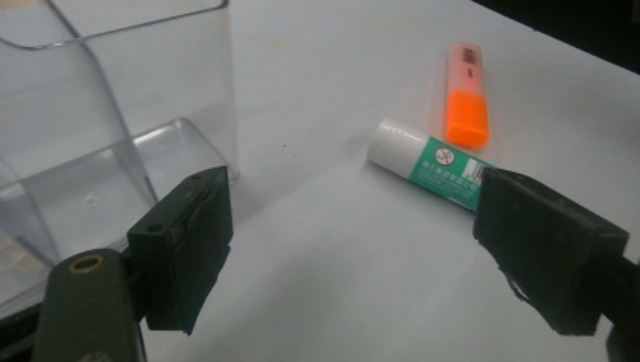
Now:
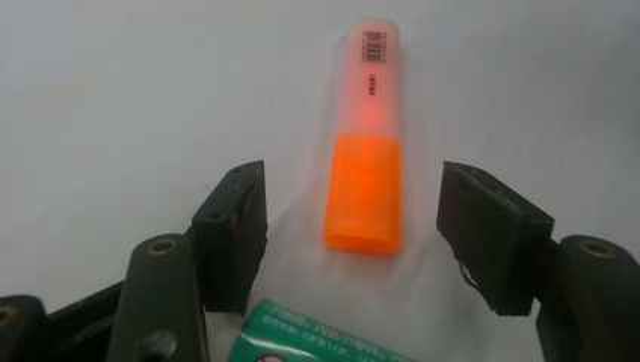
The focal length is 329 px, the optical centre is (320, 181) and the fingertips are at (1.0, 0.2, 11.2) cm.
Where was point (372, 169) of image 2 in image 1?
[473, 106]
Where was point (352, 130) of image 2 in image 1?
[461, 89]
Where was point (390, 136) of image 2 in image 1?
[481, 96]
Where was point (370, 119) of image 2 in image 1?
[470, 87]
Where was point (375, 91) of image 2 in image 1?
[472, 75]
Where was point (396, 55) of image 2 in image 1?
[481, 63]
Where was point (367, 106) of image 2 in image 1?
[468, 81]
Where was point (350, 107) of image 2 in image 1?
[459, 81]
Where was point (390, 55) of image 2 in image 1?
[478, 61]
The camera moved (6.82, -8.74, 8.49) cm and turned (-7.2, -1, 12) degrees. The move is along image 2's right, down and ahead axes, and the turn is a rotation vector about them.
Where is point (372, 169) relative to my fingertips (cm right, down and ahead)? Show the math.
Same point in image 1: (473, 106)
Lens distortion: small
With the camera's turn undone = (473, 106) rotated by (7.2, 1, -12) degrees = (463, 27)
Parallax in y = 27 − 169 = -142 px
Pixels from centre = 27 − 181 = -154 px
Depth = (focal length × move down − pixels from centre × move ahead) / parallax = (329 × (-8.74) − (-154) × 8.49) / (-142) = (-2875.46 − (-1307.46)) / (-142) = -1568 / (-142) = 11.0 cm
Right of the camera = (x − centre x) × depth / focal length = (372 − 320) × 11.0 / 329 = 1.7 cm
Down from the camera = (y − centre y) × depth / focal length = (169 − 181) × 11.0 / 329 = -0.4 cm
Offset = (right, down, depth) − fingertips = (1.7, -0.4, 11.0) − (1.0, 0.2, 11.2) = (0.7, -0.6, -0.2) cm
If I closed now, would that point be between the fingertips? yes
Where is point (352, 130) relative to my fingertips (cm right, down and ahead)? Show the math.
Same point in image 1: (461, 89)
Lens distortion: small
With the camera's turn undone = (461, 89) rotated by (7.2, 1, -12) degrees = (447, 12)
Parallax in y = 12 − 130 = -118 px
Pixels from centre = 12 − 181 = -169 px
Depth = (focal length × move down − pixels from centre × move ahead) / parallax = (329 × (-8.74) − (-169) × 8.49) / (-118) = (-2875.46 − (-1434.81)) / (-118) = -1440.65 / (-118) = 12.2 cm
Right of the camera = (x − centre x) × depth / focal length = (352 − 320) × 12.2 / 329 = 1.2 cm
Down from the camera = (y − centre y) × depth / focal length = (130 − 181) × 12.2 / 329 = -1.9 cm
Offset = (right, down, depth) − fingertips = (1.2, -1.9, 12.2) − (1.0, 0.2, 11.2) = (0.2, -2.1, 1.0) cm
If I closed now, would that point be between the fingertips? no
